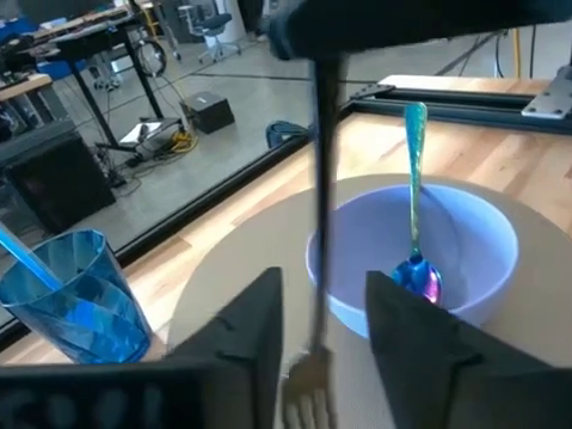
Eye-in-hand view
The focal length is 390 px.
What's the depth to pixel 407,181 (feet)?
1.6

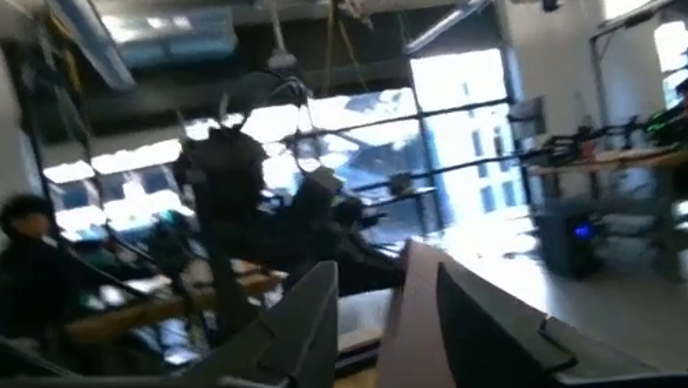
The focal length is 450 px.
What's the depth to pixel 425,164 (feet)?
16.5

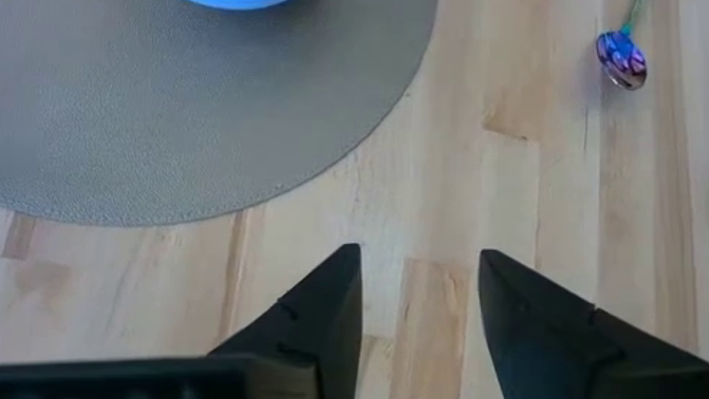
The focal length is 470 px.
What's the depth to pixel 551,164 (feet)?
1.0

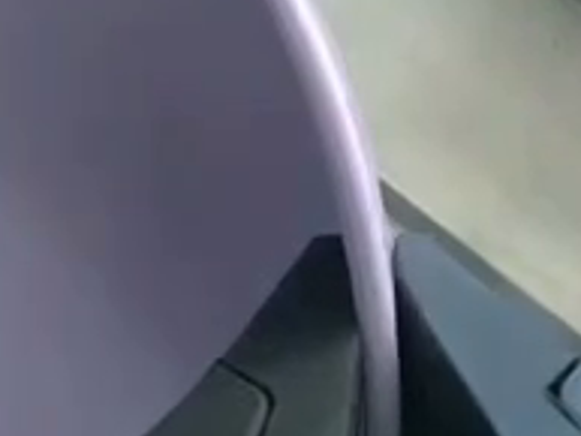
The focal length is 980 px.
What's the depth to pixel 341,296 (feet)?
0.3

